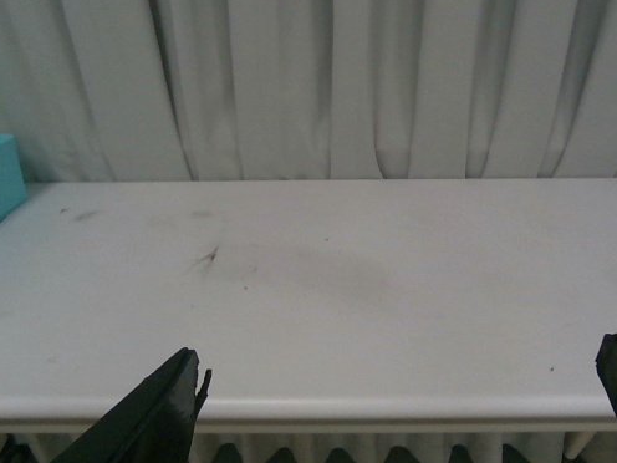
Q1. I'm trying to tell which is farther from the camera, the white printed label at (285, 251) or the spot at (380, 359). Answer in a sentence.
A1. No white printed label in view, so I can't say.

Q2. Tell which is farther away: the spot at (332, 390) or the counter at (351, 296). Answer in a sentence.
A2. The counter at (351, 296) is deeper.

